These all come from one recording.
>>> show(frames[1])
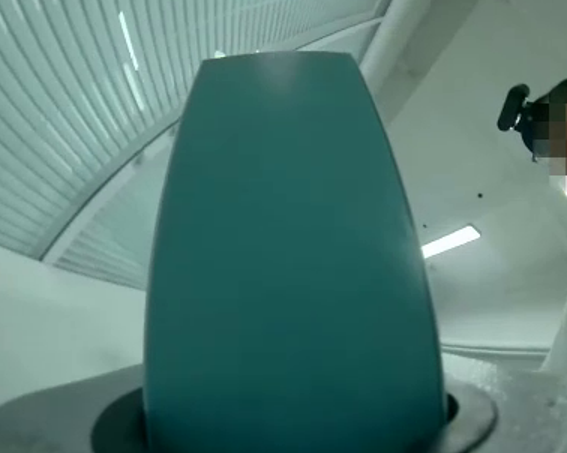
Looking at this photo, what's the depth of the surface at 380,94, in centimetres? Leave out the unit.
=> 217
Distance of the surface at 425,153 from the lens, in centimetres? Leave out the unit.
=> 228
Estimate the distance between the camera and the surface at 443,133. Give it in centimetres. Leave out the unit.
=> 196
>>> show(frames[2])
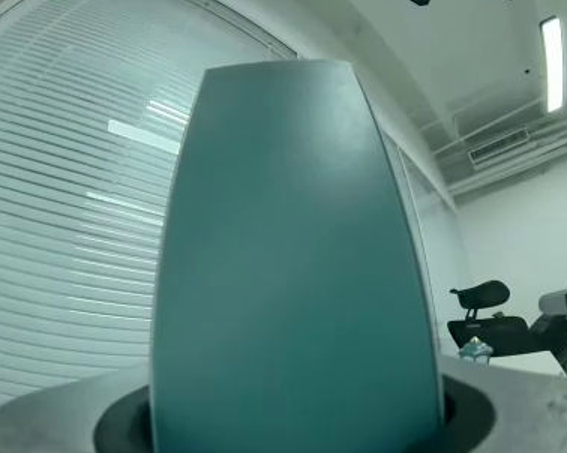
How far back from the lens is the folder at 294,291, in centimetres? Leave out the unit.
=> 6
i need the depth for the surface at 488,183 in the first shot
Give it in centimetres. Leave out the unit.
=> 194
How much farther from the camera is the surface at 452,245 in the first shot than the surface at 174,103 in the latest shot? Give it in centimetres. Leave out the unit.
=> 164
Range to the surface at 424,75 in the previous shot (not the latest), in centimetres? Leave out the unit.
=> 170
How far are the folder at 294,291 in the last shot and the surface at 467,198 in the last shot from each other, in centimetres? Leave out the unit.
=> 404
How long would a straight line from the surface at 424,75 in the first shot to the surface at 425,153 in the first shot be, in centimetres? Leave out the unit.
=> 88
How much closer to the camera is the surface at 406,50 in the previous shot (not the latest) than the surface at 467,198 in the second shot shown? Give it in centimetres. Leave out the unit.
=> 125
